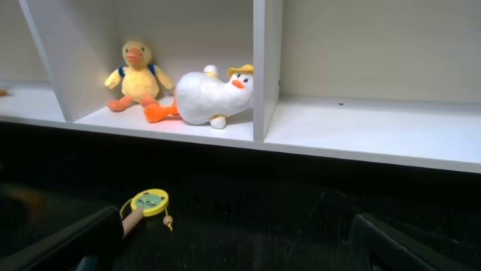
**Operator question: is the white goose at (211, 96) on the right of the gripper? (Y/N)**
N

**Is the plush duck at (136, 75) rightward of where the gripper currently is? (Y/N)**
N

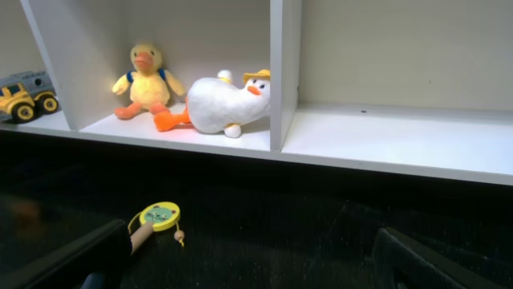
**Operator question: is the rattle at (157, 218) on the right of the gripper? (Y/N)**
N

